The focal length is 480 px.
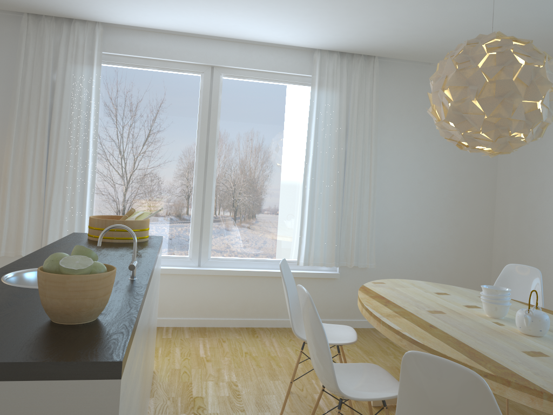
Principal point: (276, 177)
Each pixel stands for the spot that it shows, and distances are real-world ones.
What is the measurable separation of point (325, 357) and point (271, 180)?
2.76 meters

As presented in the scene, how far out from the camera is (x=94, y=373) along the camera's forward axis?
1.04 meters

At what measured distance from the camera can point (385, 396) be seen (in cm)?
208

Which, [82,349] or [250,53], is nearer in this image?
[82,349]

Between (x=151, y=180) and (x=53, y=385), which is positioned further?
(x=151, y=180)

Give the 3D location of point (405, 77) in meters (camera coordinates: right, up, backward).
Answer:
(1.32, 1.03, -4.89)

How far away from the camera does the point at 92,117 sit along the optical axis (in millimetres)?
4231

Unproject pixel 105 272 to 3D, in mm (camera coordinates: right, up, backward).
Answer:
(-466, -260, -1304)

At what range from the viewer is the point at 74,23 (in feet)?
13.8

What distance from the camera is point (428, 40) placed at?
163 inches

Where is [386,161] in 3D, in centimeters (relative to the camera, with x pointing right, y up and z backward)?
(111, 16, -484)

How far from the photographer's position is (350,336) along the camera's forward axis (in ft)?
9.64

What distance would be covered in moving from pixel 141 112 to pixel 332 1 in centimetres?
207

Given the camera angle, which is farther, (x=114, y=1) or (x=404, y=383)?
(x=114, y=1)

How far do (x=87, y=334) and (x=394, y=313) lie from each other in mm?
1736

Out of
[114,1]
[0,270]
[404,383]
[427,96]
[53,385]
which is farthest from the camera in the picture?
[427,96]

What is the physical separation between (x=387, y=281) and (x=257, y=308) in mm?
1585

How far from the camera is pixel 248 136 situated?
4659 millimetres

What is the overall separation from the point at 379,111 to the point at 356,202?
96 centimetres

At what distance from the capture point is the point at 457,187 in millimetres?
4994

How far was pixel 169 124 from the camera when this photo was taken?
451cm

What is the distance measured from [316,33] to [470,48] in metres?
1.98

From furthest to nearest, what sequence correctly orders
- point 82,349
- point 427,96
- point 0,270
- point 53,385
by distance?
point 427,96
point 0,270
point 82,349
point 53,385
